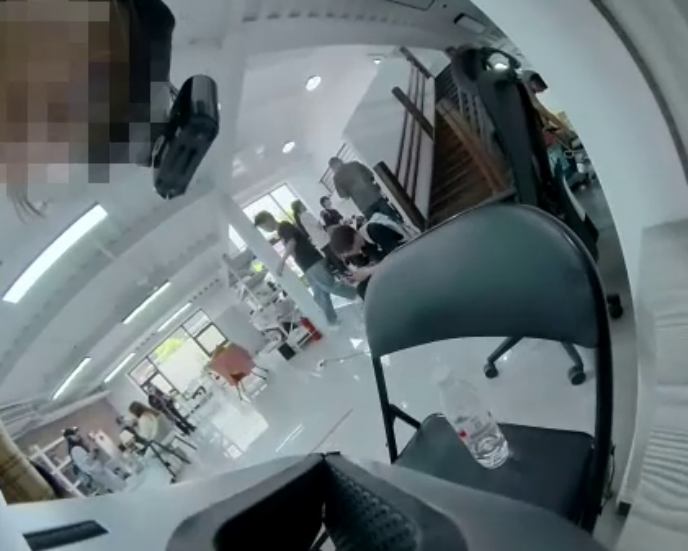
Compare the depth of the point at <355, 237> and the point at <175, 373>. Which is farther?

point at <175, 373>

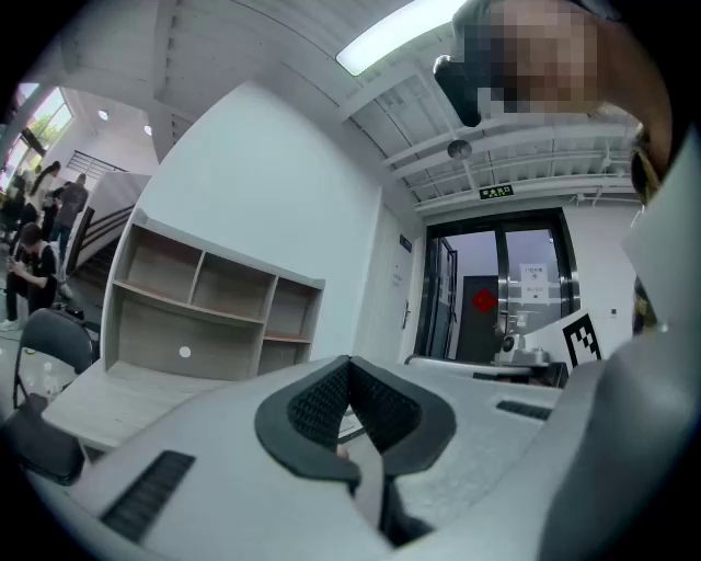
Compare the depth of the point at <291, 263> and the point at <335, 242>. Which is farther?

point at <335, 242>

